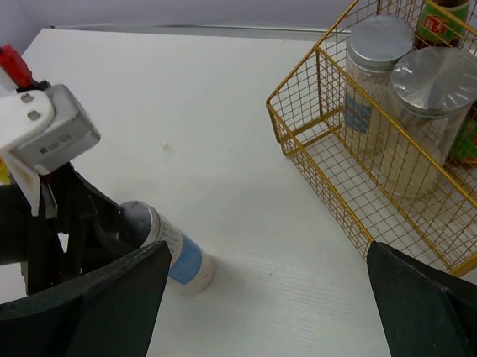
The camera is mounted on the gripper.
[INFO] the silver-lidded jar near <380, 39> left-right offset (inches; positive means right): +4
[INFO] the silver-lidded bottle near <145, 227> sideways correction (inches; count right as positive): -4
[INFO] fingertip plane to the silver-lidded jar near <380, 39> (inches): 8
